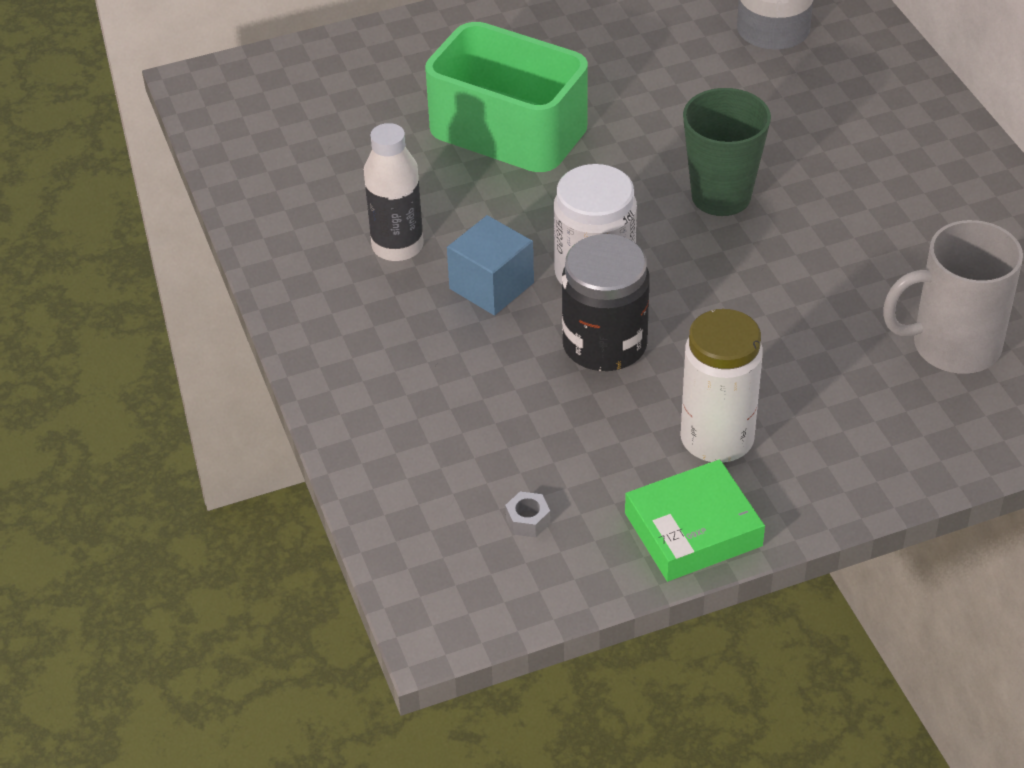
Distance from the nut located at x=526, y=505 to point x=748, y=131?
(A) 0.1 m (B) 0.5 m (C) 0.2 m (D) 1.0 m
(B) 0.5 m
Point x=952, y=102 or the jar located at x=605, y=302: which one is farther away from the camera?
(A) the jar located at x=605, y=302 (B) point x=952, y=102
(B) point x=952, y=102
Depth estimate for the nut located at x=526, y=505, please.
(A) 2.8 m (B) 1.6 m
(B) 1.6 m
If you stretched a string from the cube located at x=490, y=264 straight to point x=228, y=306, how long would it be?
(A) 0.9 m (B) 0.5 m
(A) 0.9 m
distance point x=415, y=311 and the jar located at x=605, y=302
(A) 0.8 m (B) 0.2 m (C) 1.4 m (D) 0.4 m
(B) 0.2 m
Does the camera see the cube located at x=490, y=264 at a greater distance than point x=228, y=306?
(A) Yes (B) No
(B) No
